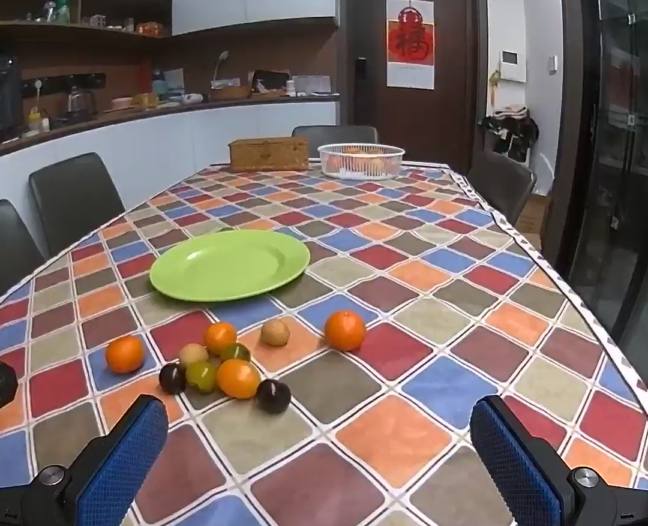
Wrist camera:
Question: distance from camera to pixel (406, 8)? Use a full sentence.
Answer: Seen from the camera, pixel (406, 8) lies at a depth of 2.08 m.

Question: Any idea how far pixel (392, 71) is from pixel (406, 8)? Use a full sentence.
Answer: The straight-line distance between pixel (392, 71) and pixel (406, 8) is 0.50 m.

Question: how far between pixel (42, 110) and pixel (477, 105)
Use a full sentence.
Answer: A string stretched from pixel (42, 110) to pixel (477, 105) would measure 2.54 m.

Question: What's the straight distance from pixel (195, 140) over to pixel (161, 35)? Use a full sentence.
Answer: The segment joining pixel (195, 140) and pixel (161, 35) has a length of 0.76 m.

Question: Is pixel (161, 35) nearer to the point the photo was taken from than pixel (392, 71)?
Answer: yes

